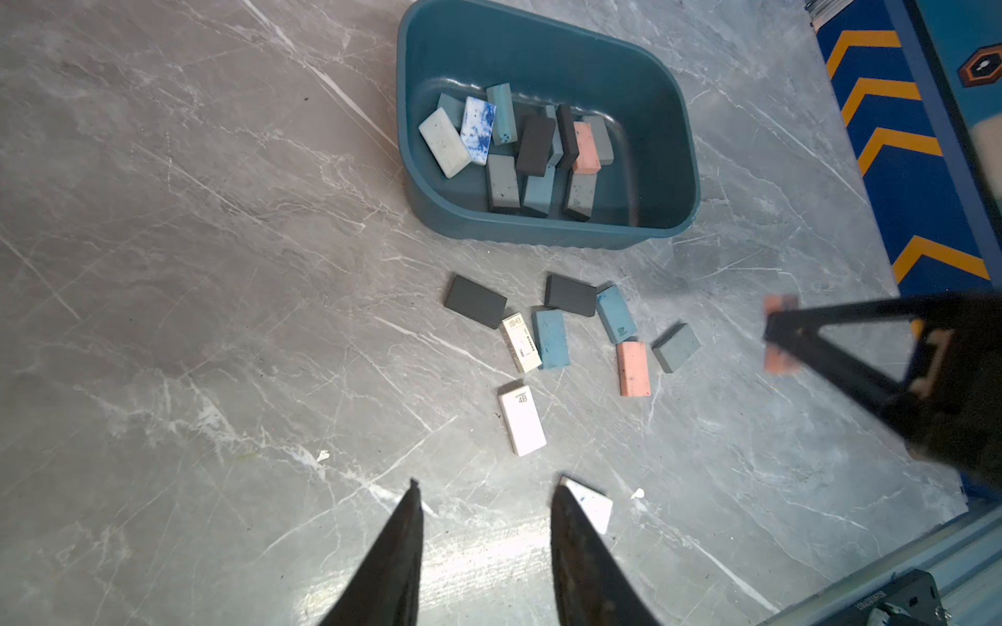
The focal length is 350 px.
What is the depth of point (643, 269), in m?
0.341
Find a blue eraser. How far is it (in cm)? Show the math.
Position in the image: (617, 320)
Opposite edges: (604, 290), (625, 339)
Apparent span = √((625 − 604)² + (339 − 290)²) = 53 px
Actual span ≈ 4.4 cm
Distance = focal length × actual span ÷ apparent span = 350 × 4.4 ÷ 53 = 29.1 cm
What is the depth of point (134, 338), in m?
0.209
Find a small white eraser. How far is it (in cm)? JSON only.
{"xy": [523, 424], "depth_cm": 26.4}
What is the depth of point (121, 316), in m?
0.209
